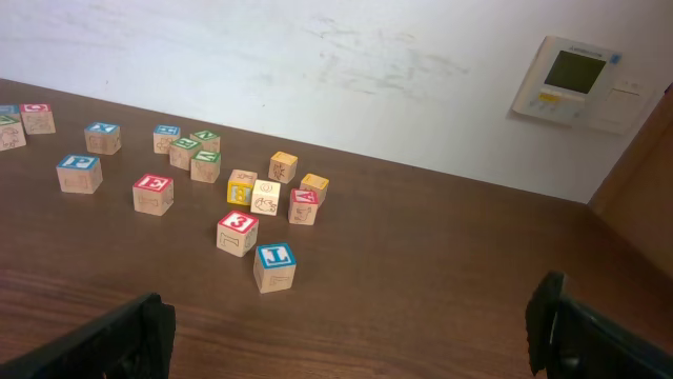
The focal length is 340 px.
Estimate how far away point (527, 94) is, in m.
0.567
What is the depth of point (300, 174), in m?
0.515
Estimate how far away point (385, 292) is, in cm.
34.6
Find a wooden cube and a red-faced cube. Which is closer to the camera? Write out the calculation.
Wooden cube: pixel (153, 188), depth ≈ 35.2 cm
Red-faced cube: pixel (305, 200), depth ≈ 40.0 cm
Depths: 35.2 < 40.0
Closer: wooden cube
